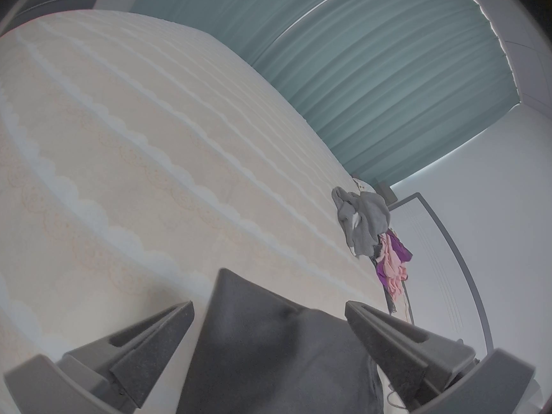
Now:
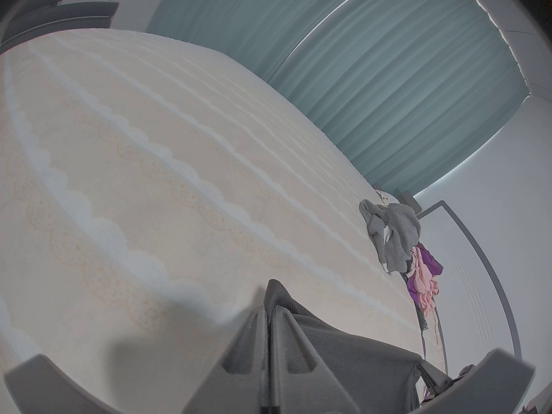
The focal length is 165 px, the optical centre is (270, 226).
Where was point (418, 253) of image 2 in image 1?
[388, 240]
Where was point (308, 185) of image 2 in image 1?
[279, 170]
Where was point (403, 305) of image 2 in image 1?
[369, 287]
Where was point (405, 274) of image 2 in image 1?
[374, 259]
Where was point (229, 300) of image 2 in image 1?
[195, 269]
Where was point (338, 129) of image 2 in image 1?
[320, 116]
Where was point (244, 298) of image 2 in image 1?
[209, 268]
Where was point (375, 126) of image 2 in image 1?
[357, 116]
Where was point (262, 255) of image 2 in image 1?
[227, 232]
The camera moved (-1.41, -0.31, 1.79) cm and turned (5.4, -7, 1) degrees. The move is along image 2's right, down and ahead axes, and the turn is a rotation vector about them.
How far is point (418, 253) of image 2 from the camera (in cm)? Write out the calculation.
Same point in image 1: (388, 240)
Lens distortion: too large to triangulate
Depth ≈ 43.5 cm
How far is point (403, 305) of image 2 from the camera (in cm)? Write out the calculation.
Same point in image 1: (369, 287)
Lens distortion: too large to triangulate
Depth ≈ 30.4 cm
